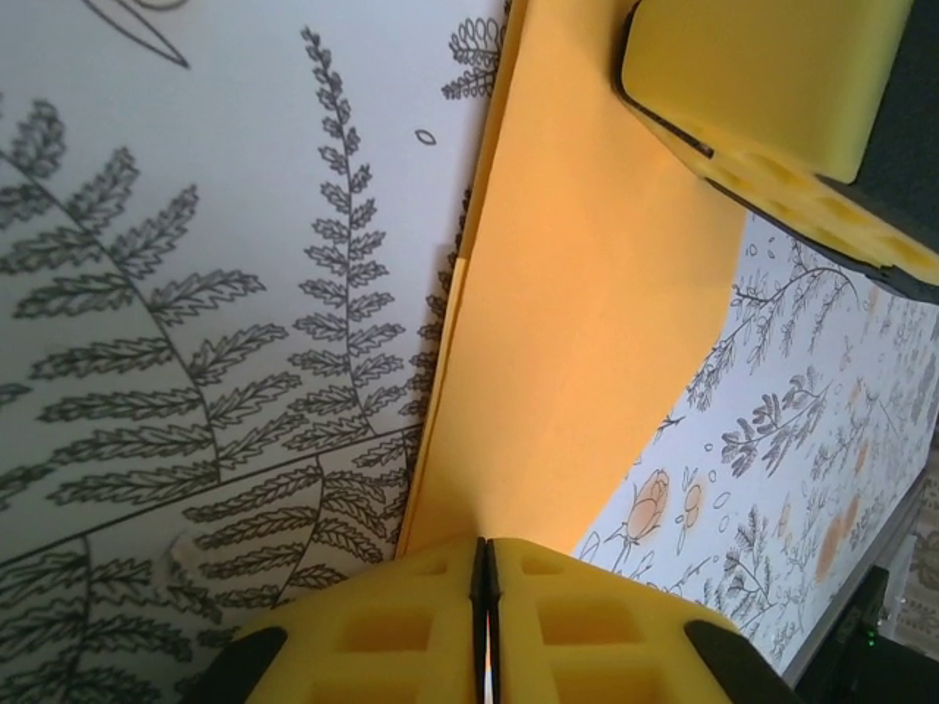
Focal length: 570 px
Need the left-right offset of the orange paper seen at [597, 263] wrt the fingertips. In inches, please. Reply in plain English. Lining my fingers up with the orange paper seen at [597, 263] takes a sideways move of 0.8 inches to the right.
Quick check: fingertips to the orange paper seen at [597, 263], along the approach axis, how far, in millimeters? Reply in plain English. The axial distance from the jaws to the orange paper seen at [597, 263] is 30 millimeters.
